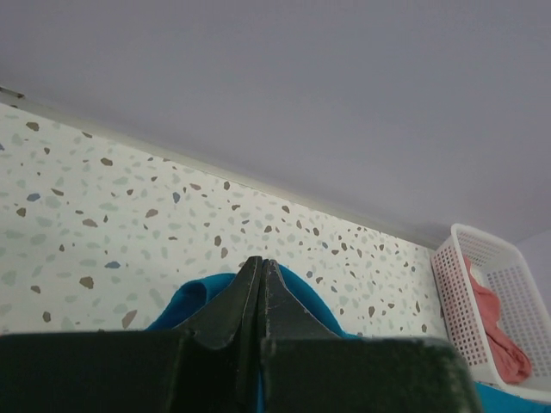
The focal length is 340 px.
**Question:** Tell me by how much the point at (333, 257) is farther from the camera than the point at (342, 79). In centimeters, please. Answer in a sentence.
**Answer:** The extra depth of the point at (333, 257) over the point at (342, 79) is 18 cm.

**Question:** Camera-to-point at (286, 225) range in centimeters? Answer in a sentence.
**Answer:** Looking through the camera, the point at (286, 225) is about 66 cm away.

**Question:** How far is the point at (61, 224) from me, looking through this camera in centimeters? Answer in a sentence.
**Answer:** In this image, the depth of the point at (61, 224) is roughly 47 cm.

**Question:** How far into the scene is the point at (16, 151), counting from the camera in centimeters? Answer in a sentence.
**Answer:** The image puts the point at (16, 151) at a depth of 49 cm.

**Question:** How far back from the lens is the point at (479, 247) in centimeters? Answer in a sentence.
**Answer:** The distance between the lens and the point at (479, 247) is 82 cm.

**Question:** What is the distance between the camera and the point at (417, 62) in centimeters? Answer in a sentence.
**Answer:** Judging by eye, the point at (417, 62) is 47 cm from the camera.

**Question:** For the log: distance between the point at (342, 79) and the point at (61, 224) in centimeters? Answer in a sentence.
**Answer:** The point at (342, 79) and the point at (61, 224) are 45 cm apart.

